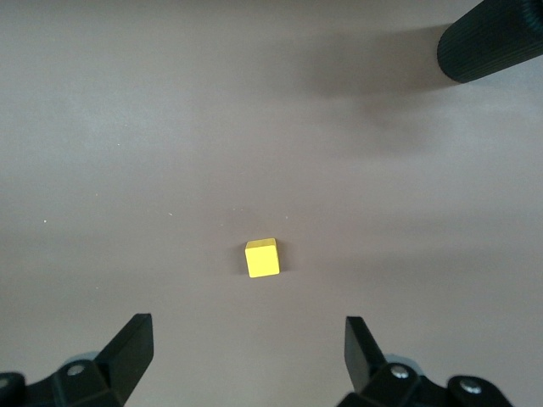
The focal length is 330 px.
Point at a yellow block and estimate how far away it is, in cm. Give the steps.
Location: (260, 252)
Edge pixels: (247, 260), (277, 255)
Span in pixels = sqrt((277 - 247)^2 + (260 - 255)^2) = 30 px
Actual span: about 4.9 cm
Depth = focal length * actual span / span in pixels = 330 * 4.9 / 30 = 53.9 cm
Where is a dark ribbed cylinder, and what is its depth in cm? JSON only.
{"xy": [498, 36], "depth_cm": 38.5}
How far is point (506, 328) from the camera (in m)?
0.596
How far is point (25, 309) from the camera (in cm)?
59.4
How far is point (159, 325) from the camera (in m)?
0.598
